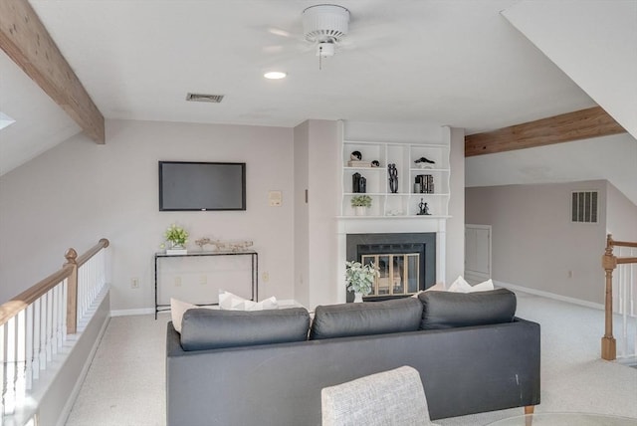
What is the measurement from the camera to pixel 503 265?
7660mm

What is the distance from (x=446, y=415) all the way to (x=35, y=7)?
3116 mm

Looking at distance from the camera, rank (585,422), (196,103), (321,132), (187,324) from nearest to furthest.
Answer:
1. (585,422)
2. (187,324)
3. (196,103)
4. (321,132)

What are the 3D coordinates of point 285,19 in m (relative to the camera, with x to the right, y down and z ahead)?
(-0.19, -1.08, 2.66)

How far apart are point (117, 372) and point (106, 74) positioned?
93.1 inches

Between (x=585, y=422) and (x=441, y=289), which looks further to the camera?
(x=441, y=289)

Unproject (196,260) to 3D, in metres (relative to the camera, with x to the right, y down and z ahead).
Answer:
(-1.52, 0.59, 5.98)

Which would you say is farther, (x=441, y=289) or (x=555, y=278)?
(x=555, y=278)

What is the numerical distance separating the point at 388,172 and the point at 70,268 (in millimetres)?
3786

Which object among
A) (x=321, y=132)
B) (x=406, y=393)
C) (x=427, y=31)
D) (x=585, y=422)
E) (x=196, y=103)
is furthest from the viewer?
(x=321, y=132)

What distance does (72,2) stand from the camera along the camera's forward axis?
242 cm

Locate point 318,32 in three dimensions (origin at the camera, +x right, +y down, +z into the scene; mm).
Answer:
(3, -970, 2566)

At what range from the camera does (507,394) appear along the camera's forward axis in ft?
9.38

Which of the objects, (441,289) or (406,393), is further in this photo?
(441,289)

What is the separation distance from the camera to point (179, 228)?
5.81m

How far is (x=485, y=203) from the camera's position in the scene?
8.06m

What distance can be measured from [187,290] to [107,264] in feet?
3.21

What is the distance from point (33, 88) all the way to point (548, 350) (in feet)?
15.8

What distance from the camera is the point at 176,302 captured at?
8.75ft

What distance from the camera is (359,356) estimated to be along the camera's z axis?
256 cm

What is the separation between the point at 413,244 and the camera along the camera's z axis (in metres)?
6.07

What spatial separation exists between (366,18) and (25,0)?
5.68 feet

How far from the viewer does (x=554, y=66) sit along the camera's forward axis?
352 cm
